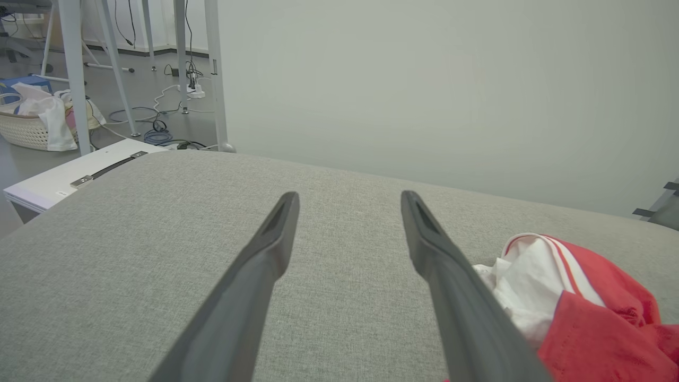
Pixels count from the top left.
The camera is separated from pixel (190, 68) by 185.8 cm.
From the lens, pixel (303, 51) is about 55.8 cm away.
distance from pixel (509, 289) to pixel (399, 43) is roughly 49.0 cm
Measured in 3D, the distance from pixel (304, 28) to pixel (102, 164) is 63.3 cm.
